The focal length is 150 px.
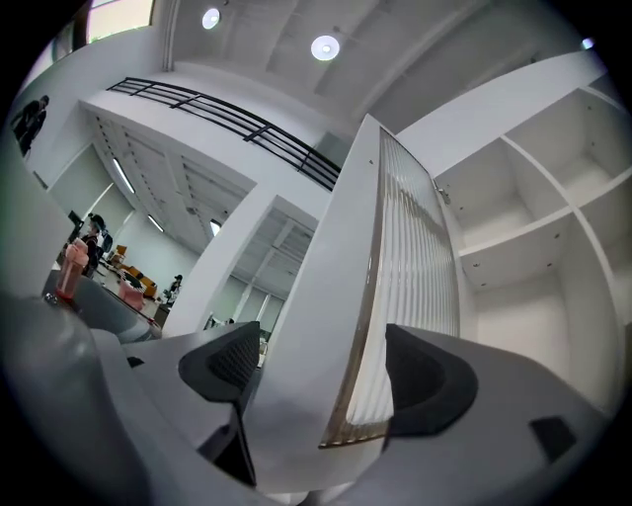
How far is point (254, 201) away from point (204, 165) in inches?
30.72

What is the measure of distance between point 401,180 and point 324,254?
0.229 metres

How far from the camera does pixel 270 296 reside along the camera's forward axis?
622.9 centimetres

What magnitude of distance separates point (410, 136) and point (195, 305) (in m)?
2.380

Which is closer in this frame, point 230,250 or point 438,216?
point 438,216

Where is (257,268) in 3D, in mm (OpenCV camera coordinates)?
(-1654, 438, 3911)

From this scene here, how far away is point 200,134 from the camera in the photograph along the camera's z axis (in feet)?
3.560

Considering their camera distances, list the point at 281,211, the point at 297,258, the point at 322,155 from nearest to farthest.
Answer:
the point at 281,211, the point at 322,155, the point at 297,258

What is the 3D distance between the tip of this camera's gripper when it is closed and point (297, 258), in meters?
2.800

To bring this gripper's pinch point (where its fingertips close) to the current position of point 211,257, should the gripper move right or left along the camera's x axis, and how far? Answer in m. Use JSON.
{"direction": "left", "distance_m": 0.732}

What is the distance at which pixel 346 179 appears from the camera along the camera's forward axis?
131 millimetres

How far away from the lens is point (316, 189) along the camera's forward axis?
1.598m

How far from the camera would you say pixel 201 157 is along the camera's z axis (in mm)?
1127

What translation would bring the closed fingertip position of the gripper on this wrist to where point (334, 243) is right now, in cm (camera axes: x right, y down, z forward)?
(1.9, -5.9, 0.2)

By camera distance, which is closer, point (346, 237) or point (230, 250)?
point (346, 237)

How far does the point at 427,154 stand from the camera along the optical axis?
0.831 meters

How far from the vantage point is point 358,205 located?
127 mm

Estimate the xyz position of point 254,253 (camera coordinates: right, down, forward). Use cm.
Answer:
(-137.2, 2.4, 308.8)

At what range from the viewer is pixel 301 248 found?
8.393 ft

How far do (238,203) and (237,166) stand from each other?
34.85 inches

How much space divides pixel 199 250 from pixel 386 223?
6156mm

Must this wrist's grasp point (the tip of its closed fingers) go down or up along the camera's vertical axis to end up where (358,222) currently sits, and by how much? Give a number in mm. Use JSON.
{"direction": "up", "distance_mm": 78}

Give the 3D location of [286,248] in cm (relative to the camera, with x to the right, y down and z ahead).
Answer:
(-55.4, -7.0, 266.0)

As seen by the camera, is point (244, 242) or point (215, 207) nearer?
point (244, 242)

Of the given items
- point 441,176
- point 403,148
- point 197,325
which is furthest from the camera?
point 197,325

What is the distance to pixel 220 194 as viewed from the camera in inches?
75.85

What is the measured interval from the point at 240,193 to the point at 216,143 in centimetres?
73.0
